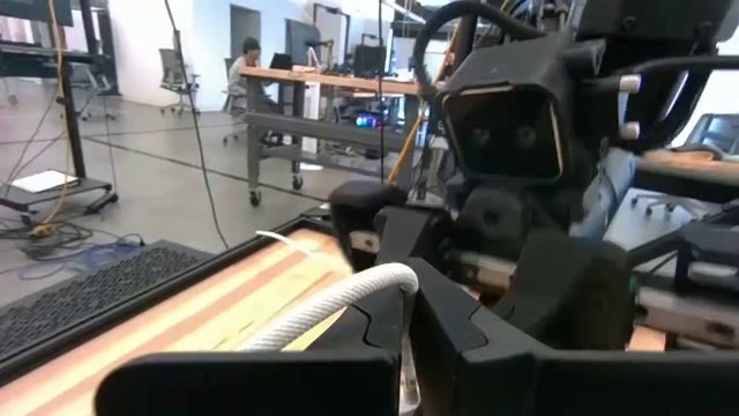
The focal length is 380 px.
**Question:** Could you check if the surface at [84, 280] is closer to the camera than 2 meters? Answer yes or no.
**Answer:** yes

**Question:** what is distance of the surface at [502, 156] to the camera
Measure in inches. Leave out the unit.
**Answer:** 6.4

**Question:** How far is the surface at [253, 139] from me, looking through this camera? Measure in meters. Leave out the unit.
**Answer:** 2.853

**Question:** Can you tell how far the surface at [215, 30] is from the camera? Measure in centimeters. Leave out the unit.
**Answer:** 518.9

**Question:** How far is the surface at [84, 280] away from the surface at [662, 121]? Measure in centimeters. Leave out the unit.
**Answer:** 101.2

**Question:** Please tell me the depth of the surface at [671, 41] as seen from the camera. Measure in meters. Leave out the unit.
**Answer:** 0.160

